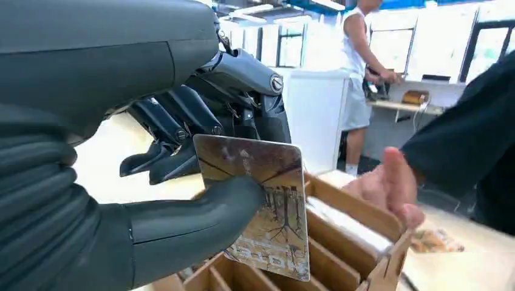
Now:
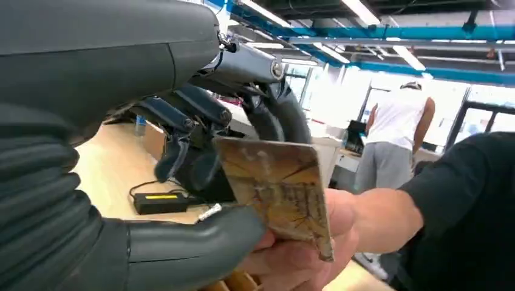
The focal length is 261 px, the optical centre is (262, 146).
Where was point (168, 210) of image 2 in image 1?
[193, 172]
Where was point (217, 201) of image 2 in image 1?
hidden
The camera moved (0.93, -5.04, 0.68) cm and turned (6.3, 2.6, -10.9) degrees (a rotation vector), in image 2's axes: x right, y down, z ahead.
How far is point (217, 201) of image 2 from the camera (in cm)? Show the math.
Same point in image 1: hidden, so can't triangulate
Depth by eye ≈ 66.1 cm
